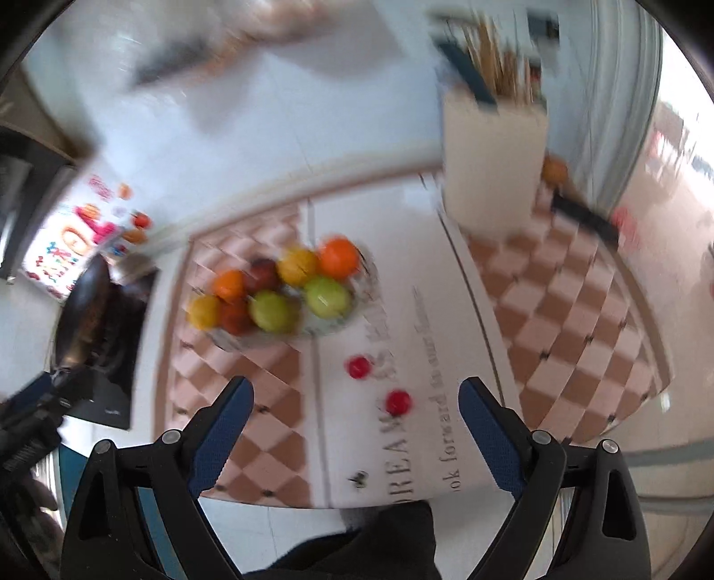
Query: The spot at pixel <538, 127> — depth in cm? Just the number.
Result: 22.4
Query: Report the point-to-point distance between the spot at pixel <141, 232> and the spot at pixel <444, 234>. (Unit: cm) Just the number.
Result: 72.1
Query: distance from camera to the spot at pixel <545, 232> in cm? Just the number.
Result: 37.5
